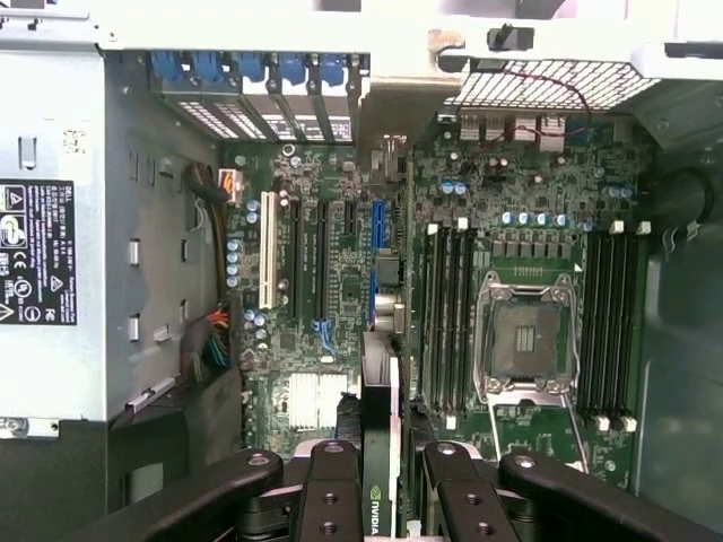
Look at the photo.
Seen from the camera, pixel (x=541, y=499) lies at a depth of 9.2 centimeters.
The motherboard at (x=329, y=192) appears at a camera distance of 33.7 centimeters.
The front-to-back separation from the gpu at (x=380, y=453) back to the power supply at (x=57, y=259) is 6.7 centimeters.
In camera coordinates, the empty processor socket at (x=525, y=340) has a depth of 34.0 centimeters.
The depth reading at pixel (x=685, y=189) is 29.9 centimeters.
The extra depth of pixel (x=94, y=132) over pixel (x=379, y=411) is 6.3 centimeters.
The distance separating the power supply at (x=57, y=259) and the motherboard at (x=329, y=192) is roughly 18.9 centimeters.
